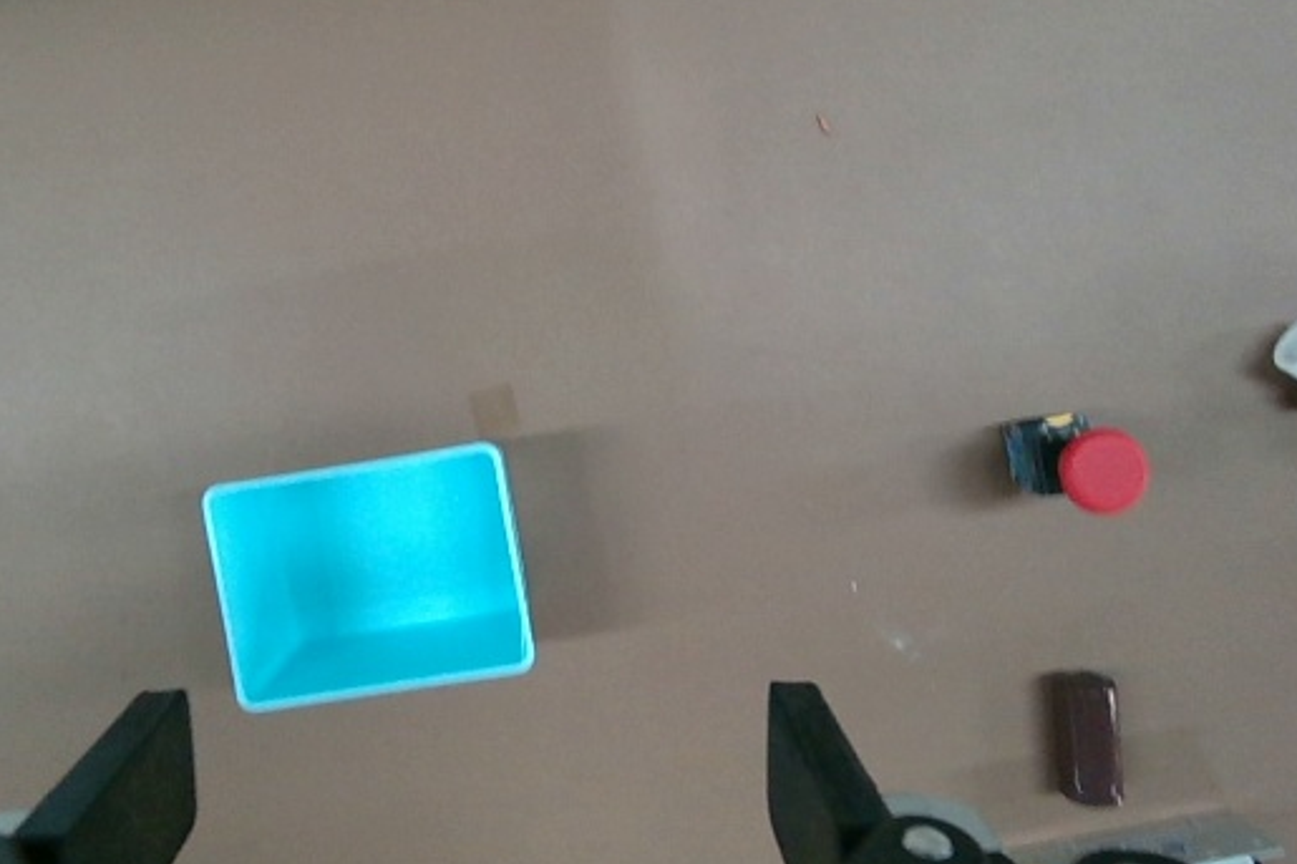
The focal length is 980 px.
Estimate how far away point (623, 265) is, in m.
0.521
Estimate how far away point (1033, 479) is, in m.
0.491
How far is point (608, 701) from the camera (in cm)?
52.5
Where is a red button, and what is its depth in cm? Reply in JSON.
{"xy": [1101, 467], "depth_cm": 43.8}
